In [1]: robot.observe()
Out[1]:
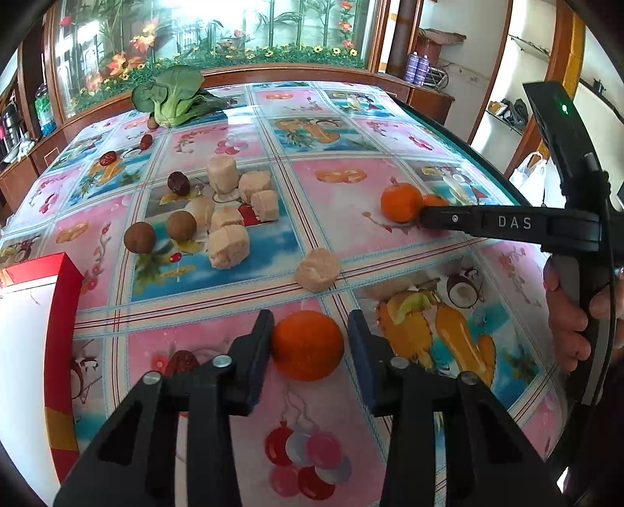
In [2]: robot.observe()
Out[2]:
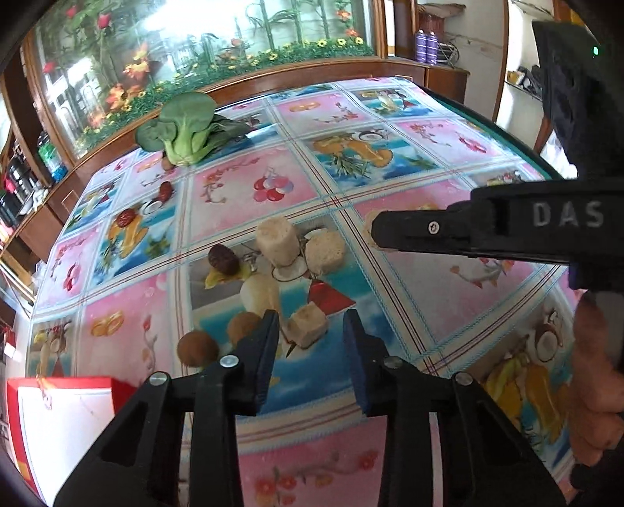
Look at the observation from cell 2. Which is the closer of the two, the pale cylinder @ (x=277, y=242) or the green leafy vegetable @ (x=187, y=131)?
the pale cylinder
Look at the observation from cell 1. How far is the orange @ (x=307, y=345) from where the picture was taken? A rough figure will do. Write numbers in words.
ninety-nine millimetres
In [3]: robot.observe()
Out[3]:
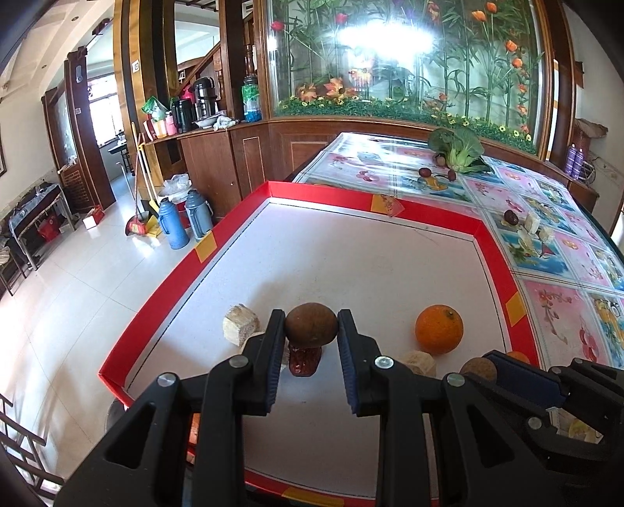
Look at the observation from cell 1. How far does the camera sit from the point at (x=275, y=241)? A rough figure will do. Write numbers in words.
one hundred sixty-seven millimetres
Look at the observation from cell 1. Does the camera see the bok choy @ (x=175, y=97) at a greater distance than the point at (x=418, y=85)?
nope
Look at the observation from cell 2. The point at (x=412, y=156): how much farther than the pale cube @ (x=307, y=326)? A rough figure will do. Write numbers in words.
one hundred twenty-one millimetres
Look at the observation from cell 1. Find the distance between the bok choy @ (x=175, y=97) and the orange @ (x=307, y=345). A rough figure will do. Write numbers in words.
three hundred eighty-two millimetres
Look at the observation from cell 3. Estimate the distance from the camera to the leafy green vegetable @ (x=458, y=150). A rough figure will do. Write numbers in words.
three hundred ninety-seven millimetres
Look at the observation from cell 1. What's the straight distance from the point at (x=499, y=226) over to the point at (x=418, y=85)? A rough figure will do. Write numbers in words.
one thousand five hundred fourteen millimetres
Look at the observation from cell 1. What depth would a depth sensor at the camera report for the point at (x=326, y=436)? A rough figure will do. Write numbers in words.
ninety-three millimetres
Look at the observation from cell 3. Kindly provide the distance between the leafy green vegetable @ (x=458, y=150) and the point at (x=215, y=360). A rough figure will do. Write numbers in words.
five hundred forty-one millimetres
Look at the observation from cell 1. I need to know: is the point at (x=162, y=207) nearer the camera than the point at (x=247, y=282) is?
nope
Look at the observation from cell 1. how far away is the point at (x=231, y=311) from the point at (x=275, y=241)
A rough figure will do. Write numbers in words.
fifty-nine millimetres
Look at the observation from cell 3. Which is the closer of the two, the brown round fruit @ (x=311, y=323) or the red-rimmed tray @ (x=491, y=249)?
the brown round fruit
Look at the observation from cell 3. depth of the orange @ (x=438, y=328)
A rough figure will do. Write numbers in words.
one hundred twenty-one millimetres
